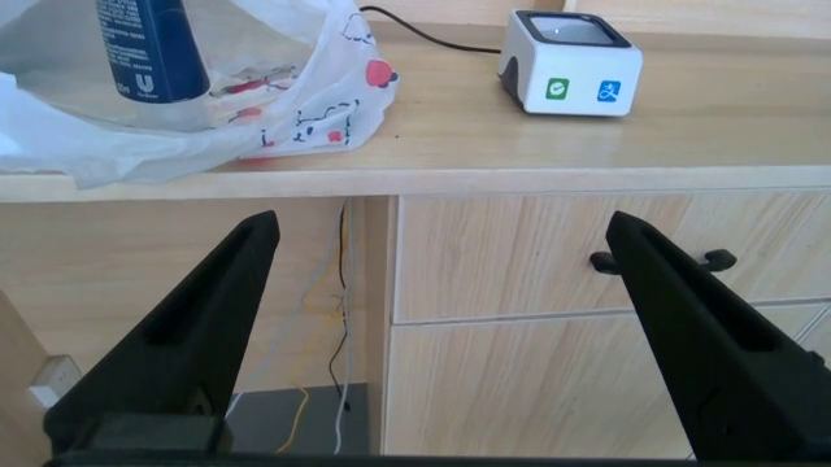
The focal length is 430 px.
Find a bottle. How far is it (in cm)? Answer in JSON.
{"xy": [160, 75], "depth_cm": 27.5}
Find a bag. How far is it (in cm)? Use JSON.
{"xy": [75, 131], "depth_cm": 18.4}
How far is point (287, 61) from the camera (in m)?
0.424
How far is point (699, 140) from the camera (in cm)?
33.7
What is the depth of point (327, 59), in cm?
32.7
